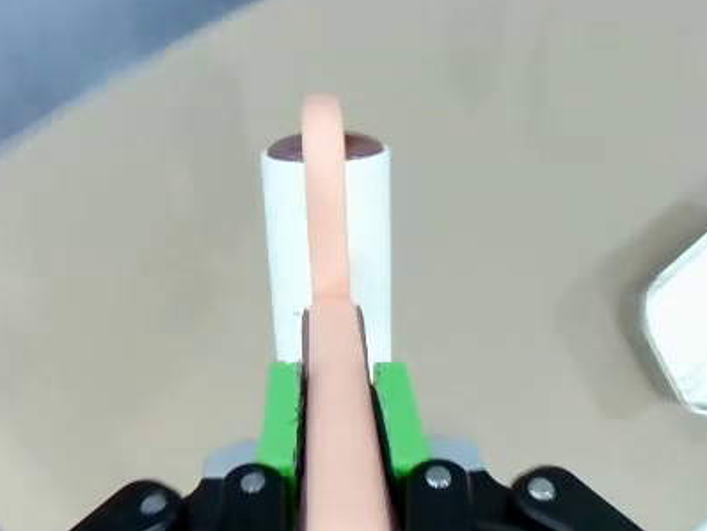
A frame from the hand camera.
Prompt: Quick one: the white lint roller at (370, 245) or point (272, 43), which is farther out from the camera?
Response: Point (272, 43)

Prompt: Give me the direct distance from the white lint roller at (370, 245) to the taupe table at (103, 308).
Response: 319 mm

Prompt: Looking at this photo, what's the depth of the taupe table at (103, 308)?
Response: 455 mm

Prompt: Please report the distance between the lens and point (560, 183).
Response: 512 mm

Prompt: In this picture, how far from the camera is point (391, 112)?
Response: 495 mm

